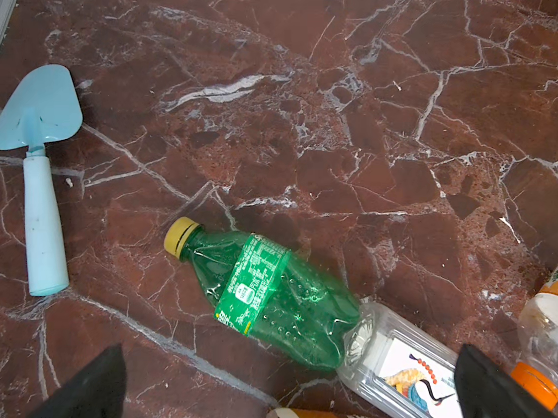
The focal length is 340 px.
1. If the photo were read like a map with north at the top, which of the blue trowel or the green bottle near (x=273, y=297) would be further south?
The green bottle
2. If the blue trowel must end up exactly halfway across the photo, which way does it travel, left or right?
Right
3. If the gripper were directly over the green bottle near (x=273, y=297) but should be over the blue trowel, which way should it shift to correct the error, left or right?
Left
